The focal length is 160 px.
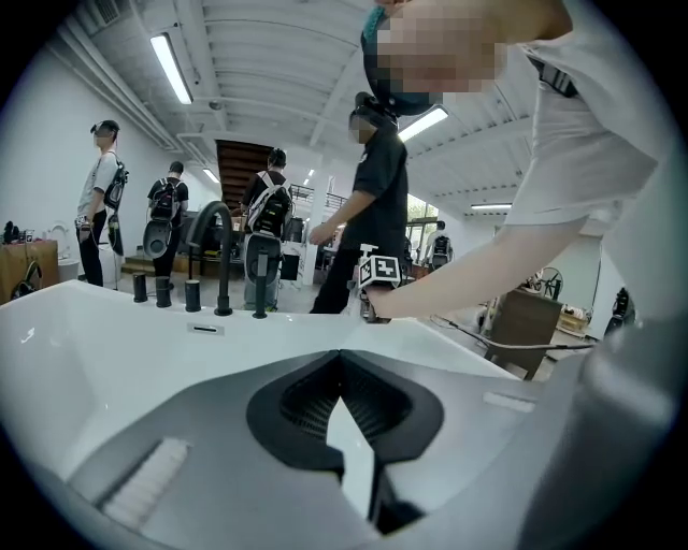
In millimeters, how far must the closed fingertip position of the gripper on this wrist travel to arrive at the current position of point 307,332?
360

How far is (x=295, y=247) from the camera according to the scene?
8.647ft

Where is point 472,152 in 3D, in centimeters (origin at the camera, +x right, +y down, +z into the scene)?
(229.0, -210.2, 197.4)

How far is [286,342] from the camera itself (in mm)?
380

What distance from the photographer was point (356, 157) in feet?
10.16

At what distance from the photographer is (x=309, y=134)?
8.287 ft

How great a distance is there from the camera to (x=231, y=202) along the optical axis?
3851 mm

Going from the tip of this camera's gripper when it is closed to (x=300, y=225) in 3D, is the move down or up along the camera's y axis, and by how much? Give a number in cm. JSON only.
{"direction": "up", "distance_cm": 102.7}

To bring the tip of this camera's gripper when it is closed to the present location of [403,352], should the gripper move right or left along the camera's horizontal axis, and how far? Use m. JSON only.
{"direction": "right", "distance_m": 0.161}

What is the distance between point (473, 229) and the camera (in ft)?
14.92

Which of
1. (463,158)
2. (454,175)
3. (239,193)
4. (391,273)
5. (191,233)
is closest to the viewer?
(191,233)

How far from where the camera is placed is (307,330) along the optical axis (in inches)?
17.54

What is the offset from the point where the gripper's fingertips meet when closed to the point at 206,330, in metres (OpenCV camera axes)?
(-0.356, 0.098, 0.227)

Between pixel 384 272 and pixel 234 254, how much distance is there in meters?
3.36

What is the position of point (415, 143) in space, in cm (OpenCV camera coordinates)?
(131.7, -229.1, 228.6)

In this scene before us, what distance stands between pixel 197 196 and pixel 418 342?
6035 millimetres

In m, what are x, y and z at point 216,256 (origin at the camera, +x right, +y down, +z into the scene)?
(-2.184, -0.277, 2.432)

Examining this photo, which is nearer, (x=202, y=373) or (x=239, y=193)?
(x=202, y=373)

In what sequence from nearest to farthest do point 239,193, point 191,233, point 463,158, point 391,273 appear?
1. point 191,233
2. point 391,273
3. point 463,158
4. point 239,193

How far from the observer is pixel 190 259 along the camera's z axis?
77.58 inches

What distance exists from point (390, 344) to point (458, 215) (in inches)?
243.21

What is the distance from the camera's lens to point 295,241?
3.09 metres

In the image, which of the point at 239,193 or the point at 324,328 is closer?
the point at 324,328

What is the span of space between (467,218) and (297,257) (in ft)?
18.82

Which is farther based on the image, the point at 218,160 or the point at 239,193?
the point at 239,193

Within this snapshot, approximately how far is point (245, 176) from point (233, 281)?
266.2cm

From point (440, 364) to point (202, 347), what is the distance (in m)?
0.58
